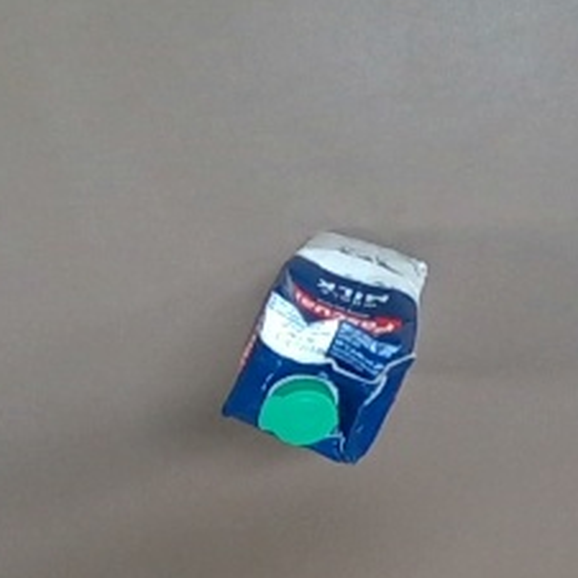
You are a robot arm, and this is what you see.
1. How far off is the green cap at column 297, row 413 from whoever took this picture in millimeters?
448
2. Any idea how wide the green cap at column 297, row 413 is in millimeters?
33
